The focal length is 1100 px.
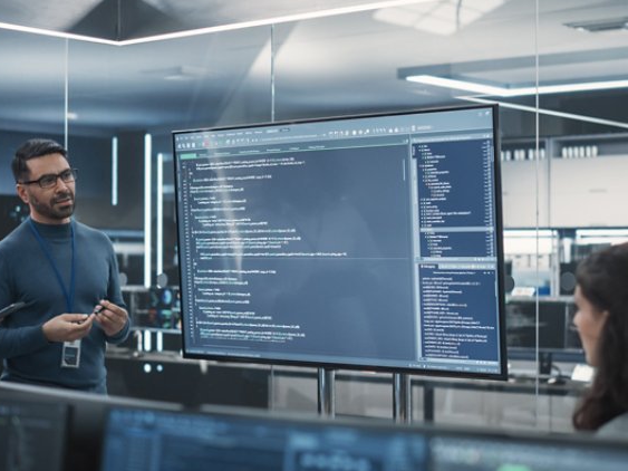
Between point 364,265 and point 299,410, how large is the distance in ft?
5.96

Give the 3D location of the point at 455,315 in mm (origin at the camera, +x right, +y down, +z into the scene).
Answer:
(358, 202, 2781)

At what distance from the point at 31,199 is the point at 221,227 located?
27.7 inches

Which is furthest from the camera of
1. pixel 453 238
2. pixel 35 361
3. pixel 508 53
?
pixel 508 53

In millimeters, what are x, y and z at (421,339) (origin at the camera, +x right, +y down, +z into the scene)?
(277, 270, 2844)

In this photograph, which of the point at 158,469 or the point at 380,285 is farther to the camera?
the point at 380,285

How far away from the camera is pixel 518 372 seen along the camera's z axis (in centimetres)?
409

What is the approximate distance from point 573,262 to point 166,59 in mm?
2016

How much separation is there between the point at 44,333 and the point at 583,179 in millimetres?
1956

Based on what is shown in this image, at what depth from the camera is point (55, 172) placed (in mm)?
3465

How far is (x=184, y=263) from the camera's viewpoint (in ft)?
10.9

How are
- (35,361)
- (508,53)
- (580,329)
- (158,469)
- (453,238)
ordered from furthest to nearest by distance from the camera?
1. (508,53)
2. (35,361)
3. (453,238)
4. (580,329)
5. (158,469)

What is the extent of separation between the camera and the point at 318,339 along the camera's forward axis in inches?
119

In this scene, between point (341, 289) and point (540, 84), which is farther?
point (540, 84)

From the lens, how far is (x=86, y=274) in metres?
3.47

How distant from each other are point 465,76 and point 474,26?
22cm

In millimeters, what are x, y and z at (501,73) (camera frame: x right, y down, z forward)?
(699, -605, 4131)

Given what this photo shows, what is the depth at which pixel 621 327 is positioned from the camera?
196cm

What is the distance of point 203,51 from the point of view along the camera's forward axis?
4.82 metres

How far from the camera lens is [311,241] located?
3.02 m

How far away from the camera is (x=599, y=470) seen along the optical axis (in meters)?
1.19

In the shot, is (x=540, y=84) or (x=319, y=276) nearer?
(x=319, y=276)

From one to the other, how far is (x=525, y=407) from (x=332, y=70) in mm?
1514
